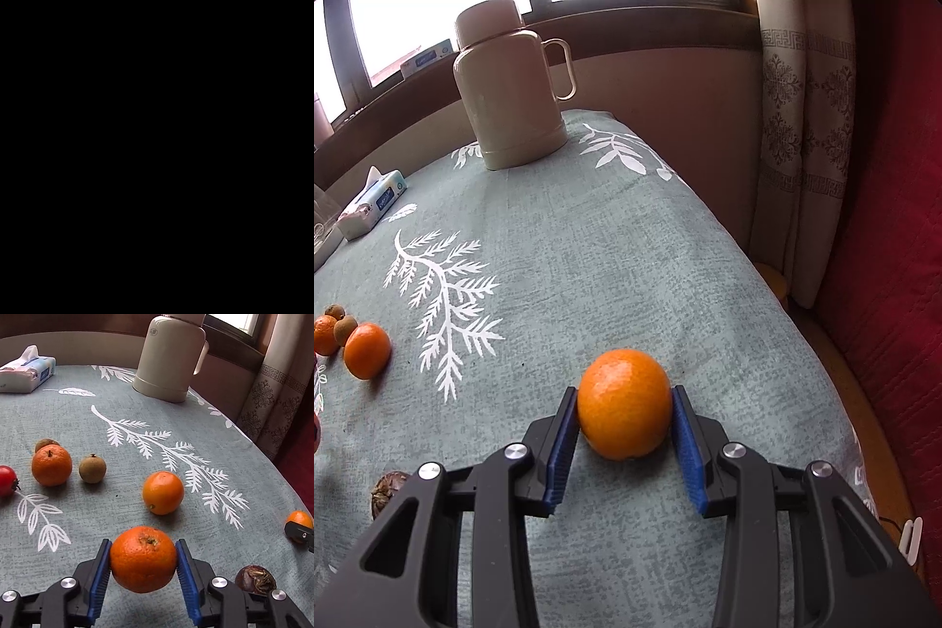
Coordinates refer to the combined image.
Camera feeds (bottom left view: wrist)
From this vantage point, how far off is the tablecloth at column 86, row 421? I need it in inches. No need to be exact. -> 10 inches
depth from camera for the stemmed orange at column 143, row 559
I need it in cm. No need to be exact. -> 10 centimetres
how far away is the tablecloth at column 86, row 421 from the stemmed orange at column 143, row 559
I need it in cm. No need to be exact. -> 23 centimetres
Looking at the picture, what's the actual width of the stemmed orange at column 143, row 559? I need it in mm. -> 37 millimetres
